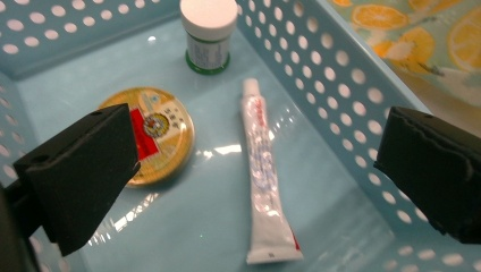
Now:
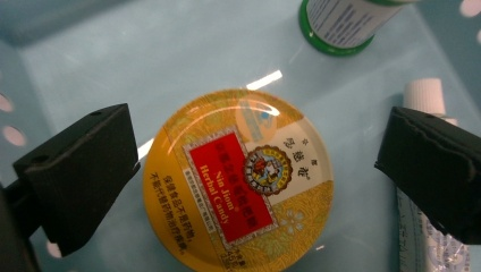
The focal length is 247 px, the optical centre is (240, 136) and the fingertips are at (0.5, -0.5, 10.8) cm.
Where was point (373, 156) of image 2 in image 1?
[231, 125]
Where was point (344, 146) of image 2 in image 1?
[213, 121]
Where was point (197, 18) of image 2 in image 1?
[126, 60]
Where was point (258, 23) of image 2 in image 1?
[162, 61]
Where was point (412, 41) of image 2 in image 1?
[252, 65]
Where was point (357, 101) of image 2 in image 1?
[221, 97]
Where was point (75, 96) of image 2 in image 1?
[49, 107]
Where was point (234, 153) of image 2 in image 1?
[138, 118]
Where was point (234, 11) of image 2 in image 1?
[148, 55]
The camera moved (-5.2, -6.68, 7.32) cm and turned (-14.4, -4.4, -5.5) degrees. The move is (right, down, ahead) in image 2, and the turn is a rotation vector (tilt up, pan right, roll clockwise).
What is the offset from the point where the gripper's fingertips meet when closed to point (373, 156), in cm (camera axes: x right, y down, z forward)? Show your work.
Same point in image 1: (231, 125)
Lens distortion: small
Corrected for the turn = (231, 125) rotated by (14.4, 4.4, 5.5) degrees = (254, 61)
Shift in x = 254 - 373 = -119 px
Pixels from centre = 254 - 240 = 14 px
Depth = (focal length · move right - pixels from centre · move ahead) / shift = (247 · (-5.2) - 14 · 7.32) / (-119) = (-1284.4 - 102.48) / (-119) = -1386.88 / (-119) = 11.7 cm
Right of the camera = (x - centre x) · depth / focal length = (373 - 240) · 11.7 / 247 = 6.3 cm
Down from the camera = (y - centre y) · depth / focal length = (156 - 136) · 11.7 / 247 = 0.9 cm
From the fingertips = (right, down, depth) - fingertips = (6.3, 0.9, 11.7) - (0.5, -0.5, 10.8) = (5.8, 1.4, 0.9) cm
If I closed now, would that point be between the fingertips? no
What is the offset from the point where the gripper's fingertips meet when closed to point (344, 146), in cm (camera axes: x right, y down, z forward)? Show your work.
Same point in image 1: (213, 121)
Lens distortion: small
Corrected for the turn = (213, 121) rotated by (14.4, 4.4, 5.5) degrees = (236, 55)
Shift in x = 236 - 344 = -108 px
Pixels from centre = 236 - 240 = -4 px
Depth = (focal length · move right - pixels from centre · move ahead) / shift = (247 · (-5.2) - (-4) · 7.32) / (-108) = (-1284.4 - (-29.28)) / (-108) = -1255.12 / (-108) = 11.6 cm
Right of the camera = (x - centre x) · depth / focal length = (344 - 240) · 11.6 / 247 = 4.9 cm
Down from the camera = (y - centre y) · depth / focal length = (146 - 136) · 11.6 / 247 = 0.5 cm
From the fingertips = (right, down, depth) - fingertips = (4.9, 0.5, 11.6) - (0.5, -0.5, 10.8) = (4.4, 1.0, 0.8) cm
If I closed now, would that point be between the fingertips? maybe
